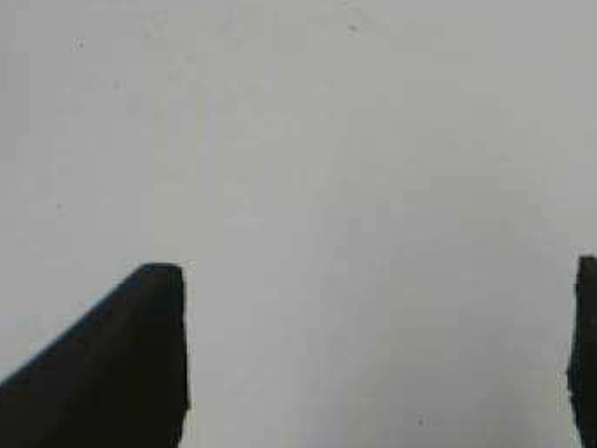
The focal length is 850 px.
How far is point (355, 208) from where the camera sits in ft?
1.325

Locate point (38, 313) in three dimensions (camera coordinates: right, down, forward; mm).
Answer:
(-110, 37, 385)

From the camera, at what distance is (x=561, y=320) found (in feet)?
1.201

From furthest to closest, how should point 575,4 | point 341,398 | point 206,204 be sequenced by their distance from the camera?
point 575,4 → point 206,204 → point 341,398

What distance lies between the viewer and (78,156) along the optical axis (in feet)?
1.409

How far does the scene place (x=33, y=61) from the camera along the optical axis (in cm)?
46.5

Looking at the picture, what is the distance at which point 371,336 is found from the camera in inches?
14.53

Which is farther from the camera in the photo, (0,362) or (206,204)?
(206,204)

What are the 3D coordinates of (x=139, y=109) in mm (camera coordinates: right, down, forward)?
(-81, -59, 444)

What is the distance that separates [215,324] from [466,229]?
0.121m

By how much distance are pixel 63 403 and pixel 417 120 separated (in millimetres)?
360

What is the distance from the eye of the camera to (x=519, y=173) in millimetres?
409

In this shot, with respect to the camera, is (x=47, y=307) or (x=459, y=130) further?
(x=459, y=130)

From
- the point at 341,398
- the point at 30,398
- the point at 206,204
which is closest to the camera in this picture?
the point at 30,398

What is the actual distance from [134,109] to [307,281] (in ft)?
0.444

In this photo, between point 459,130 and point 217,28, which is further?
point 217,28

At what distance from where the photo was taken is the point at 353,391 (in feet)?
1.171

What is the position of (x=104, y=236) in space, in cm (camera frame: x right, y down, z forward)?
(-8.8, 0.5, 40.4)

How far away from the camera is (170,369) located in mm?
115

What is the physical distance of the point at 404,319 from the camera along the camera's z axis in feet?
1.221

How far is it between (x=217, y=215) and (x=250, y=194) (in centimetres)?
1.8

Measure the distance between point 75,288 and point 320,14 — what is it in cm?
20.1

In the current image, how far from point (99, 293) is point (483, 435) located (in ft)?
0.574
